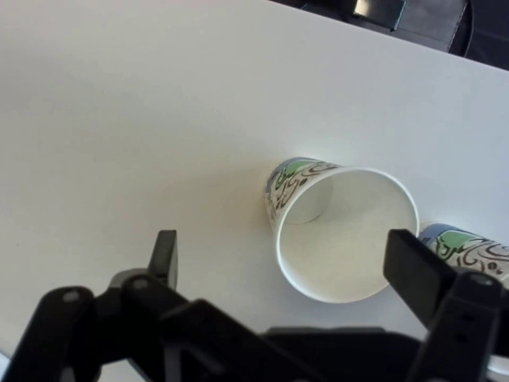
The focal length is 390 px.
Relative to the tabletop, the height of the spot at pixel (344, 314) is 0 mm.
